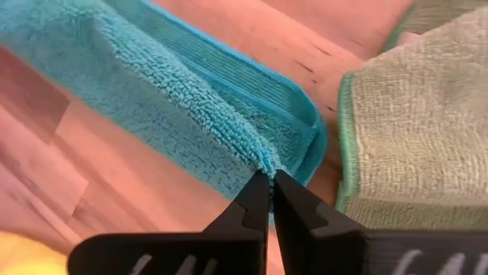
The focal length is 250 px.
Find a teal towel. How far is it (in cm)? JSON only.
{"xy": [175, 92], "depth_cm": 14.9}
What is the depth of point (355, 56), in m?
0.145
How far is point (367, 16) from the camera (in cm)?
14.2
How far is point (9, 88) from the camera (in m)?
0.212
